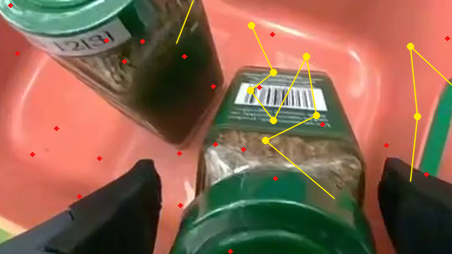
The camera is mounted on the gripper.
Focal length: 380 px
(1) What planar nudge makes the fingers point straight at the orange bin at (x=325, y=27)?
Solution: right by 1.4 inches, up by 1.2 inches
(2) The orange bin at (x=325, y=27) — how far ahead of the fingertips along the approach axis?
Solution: 3.8 inches
